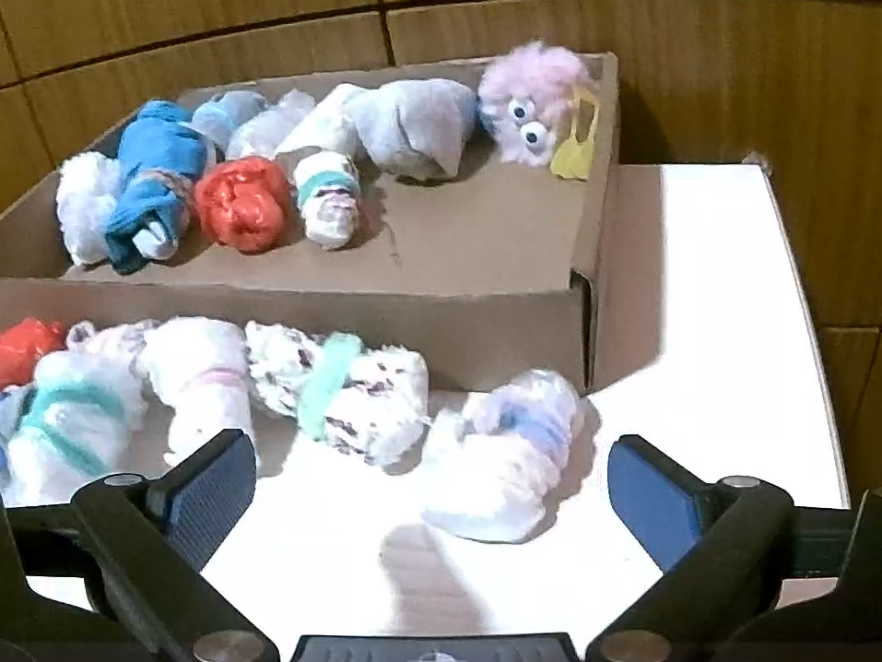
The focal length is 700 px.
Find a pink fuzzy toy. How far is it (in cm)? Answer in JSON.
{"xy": [527, 92], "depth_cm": 33.7}
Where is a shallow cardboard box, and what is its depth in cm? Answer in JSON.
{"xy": [481, 271], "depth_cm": 29.5}
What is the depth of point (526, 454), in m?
0.190
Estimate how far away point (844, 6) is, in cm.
31.0
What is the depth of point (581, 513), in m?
0.195
